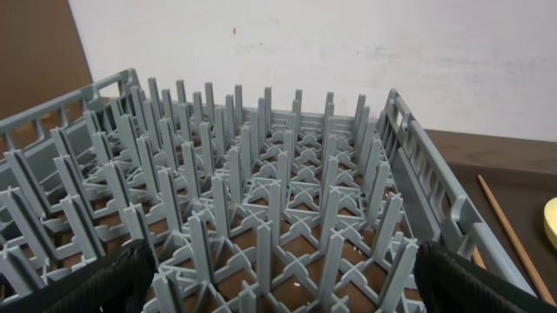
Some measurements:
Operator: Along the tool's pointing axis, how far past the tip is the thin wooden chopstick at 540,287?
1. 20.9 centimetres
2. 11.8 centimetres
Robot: 2. 11.8 centimetres
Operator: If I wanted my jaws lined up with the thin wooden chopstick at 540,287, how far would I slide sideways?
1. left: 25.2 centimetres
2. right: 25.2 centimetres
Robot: 2. right: 25.2 centimetres
